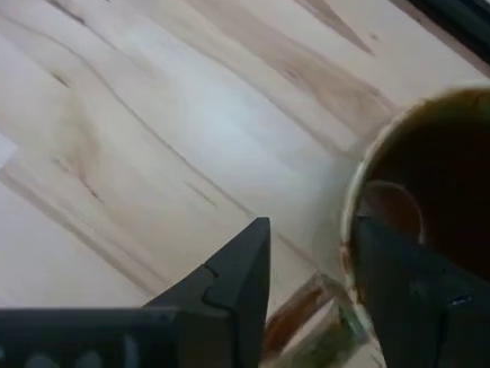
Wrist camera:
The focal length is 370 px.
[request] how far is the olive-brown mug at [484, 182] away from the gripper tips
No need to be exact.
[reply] 104 mm
